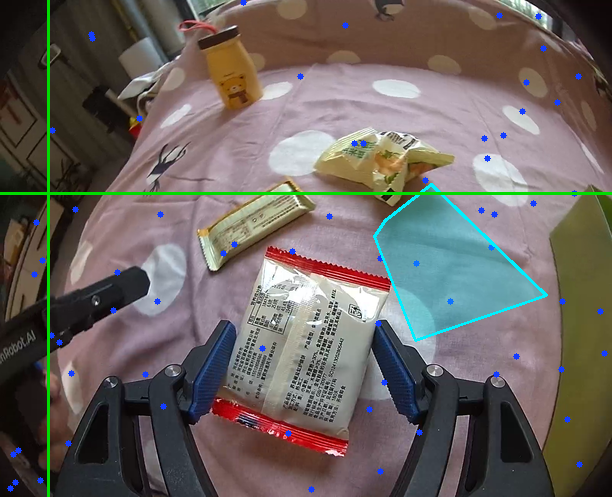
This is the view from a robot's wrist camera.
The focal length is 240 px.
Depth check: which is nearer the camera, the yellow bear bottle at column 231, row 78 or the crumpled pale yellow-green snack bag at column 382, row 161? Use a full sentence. Comparing the yellow bear bottle at column 231, row 78 and the crumpled pale yellow-green snack bag at column 382, row 161, the smaller distance from the camera belongs to the crumpled pale yellow-green snack bag.
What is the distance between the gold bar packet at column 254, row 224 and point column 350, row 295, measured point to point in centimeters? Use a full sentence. The estimated distance from point column 350, row 295 to the gold bar packet at column 254, row 224 is 10.1 centimeters.
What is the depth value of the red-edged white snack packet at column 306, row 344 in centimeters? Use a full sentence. The distance from the camera to the red-edged white snack packet at column 306, row 344 comes out to 10.0 centimeters.
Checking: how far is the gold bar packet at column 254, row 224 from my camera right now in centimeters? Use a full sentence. From where the picture was taken, the gold bar packet at column 254, row 224 is about 17.8 centimeters away.
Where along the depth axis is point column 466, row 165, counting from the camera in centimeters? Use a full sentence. Point column 466, row 165 is at a depth of 16.9 centimeters.
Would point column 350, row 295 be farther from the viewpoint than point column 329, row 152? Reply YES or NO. NO
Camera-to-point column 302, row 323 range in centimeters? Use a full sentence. The estimated depth of point column 302, row 323 from the camera is 10.4 centimeters.
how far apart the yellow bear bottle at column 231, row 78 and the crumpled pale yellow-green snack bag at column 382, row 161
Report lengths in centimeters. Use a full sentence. The real-world distance between the yellow bear bottle at column 231, row 78 and the crumpled pale yellow-green snack bag at column 382, row 161 is approximately 26.8 centimeters.
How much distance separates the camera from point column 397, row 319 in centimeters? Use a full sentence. From where the picture was taken, point column 397, row 319 is about 13.2 centimeters away.
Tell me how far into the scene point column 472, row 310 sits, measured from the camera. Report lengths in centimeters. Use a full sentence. From the viewpoint of this photo, point column 472, row 310 is 12.1 centimeters away.
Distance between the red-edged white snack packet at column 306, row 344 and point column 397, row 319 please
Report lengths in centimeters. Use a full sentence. A string stretched from the red-edged white snack packet at column 306, row 344 to point column 397, row 319 would measure 6.4 centimeters.
